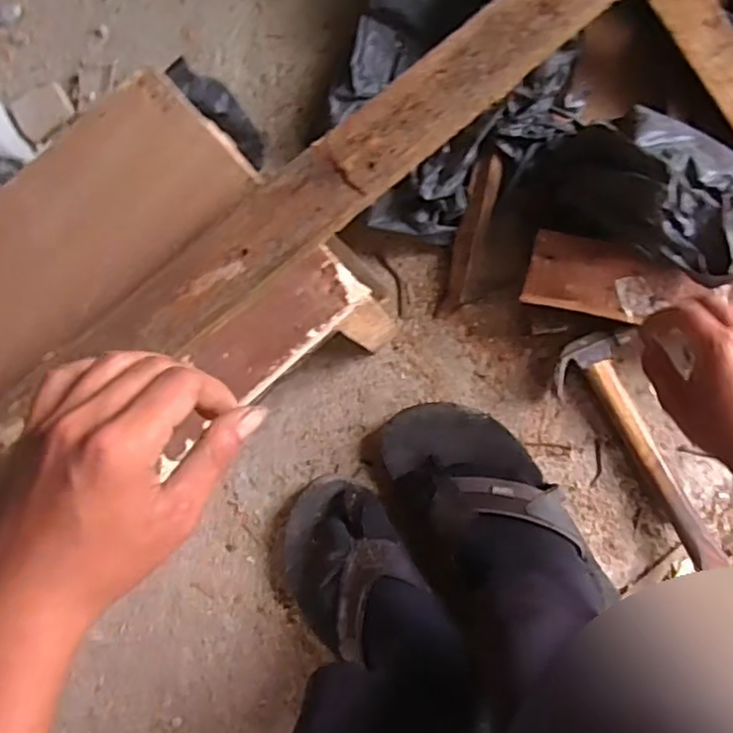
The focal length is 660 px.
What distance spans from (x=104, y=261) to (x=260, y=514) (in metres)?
0.298

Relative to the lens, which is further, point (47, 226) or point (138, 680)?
point (138, 680)

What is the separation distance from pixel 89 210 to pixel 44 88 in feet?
1.188

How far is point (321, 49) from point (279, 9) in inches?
2.57

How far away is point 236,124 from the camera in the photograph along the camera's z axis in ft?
1.855

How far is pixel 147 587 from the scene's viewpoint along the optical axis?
2.140 ft

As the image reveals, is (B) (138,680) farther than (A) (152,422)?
Yes

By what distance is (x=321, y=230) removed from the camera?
0.420m

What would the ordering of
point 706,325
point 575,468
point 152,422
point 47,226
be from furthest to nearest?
1. point 575,468
2. point 47,226
3. point 706,325
4. point 152,422

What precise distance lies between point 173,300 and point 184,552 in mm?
310

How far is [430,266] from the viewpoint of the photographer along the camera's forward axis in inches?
25.37

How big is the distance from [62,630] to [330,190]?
27.5 centimetres

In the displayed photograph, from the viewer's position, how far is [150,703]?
63.8cm

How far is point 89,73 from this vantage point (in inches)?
27.97

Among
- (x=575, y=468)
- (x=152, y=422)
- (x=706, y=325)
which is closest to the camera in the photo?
(x=152, y=422)

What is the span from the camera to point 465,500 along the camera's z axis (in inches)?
21.85

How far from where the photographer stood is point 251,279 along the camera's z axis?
423 millimetres

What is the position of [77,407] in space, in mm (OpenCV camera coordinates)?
(-120, 16, 298)

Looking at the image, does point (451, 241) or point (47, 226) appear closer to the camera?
point (47, 226)

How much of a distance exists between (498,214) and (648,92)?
0.193 m

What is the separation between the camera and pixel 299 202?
16.68 inches

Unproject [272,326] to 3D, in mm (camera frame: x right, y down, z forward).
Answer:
(-57, -28, 439)

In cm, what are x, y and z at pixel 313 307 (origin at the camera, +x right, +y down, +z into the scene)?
(-3.0, -4.0, 43.4)
